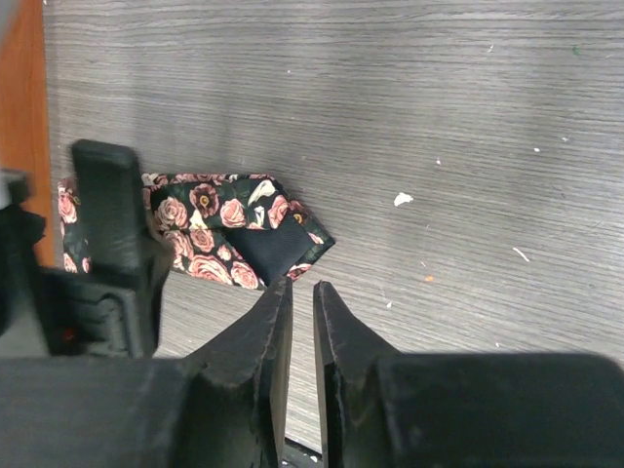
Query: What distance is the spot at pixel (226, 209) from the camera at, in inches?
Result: 10.5in
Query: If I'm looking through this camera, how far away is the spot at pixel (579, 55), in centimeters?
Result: 17.9cm
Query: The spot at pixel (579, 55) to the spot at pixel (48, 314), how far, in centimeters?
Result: 24.1cm
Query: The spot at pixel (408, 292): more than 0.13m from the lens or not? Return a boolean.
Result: true
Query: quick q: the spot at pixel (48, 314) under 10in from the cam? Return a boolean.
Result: true
